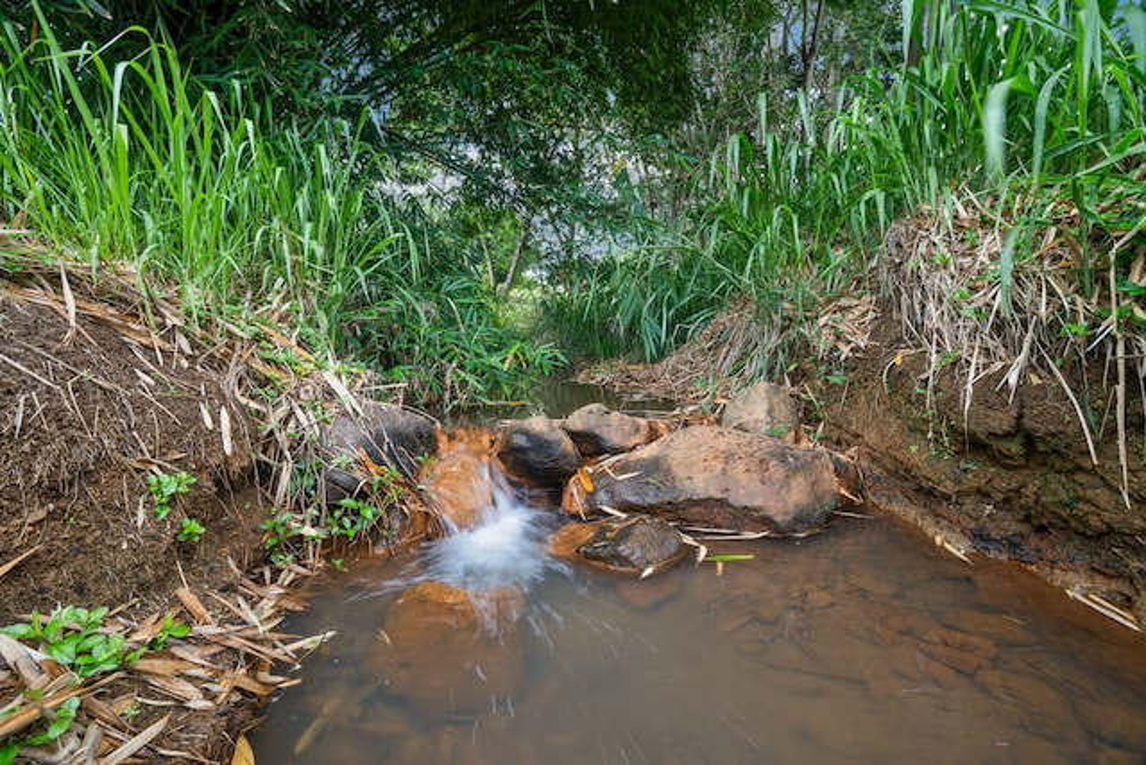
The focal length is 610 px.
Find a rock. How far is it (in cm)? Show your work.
Location: (717, 482)
Endpoints: (570, 482), (835, 486)
Size in the image = sqrt((835 - 570)**2 + (486 - 482)**2) = 265 px
Actual size ~ 57.1 cm
Distance = focal length * actual size / size in the image = 610 * 57.1 / 265 = 131.4 cm
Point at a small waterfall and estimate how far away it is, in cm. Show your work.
Location: (484, 536)
Endpoints: (459, 438), (505, 627)
Size in the image = sqrt((505 - 459)**2 + (627 - 438)**2) = 195 px
Actual size ~ 42.6 cm
Distance = focal length * actual size / size in the image = 610 * 42.6 / 195 = 133.3 cm
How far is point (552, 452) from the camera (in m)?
1.475
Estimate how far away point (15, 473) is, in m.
0.771
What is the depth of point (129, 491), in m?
0.863
